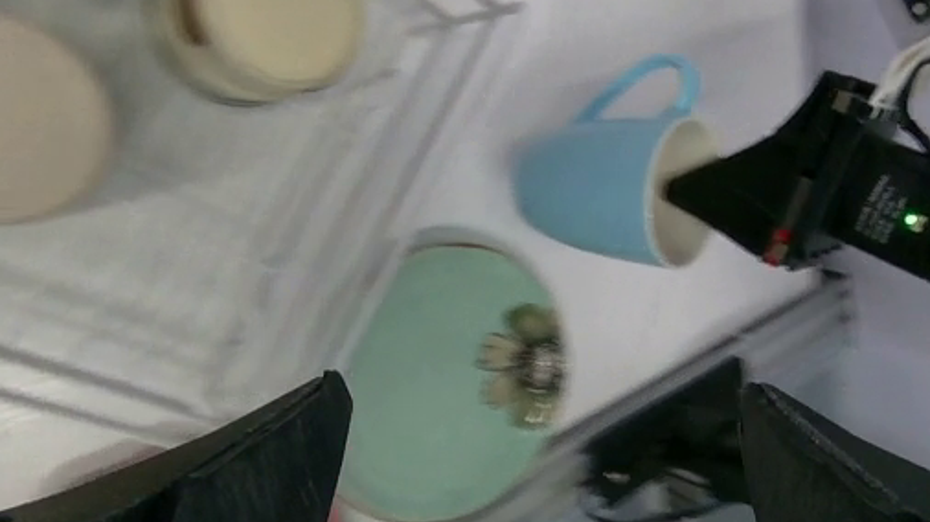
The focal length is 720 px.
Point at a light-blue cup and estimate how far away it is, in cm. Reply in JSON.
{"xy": [592, 179], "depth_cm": 38.7}
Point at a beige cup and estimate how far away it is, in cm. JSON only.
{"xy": [256, 10], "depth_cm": 27.9}
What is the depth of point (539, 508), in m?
0.596
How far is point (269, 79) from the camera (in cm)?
28.8
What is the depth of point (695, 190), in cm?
41.0
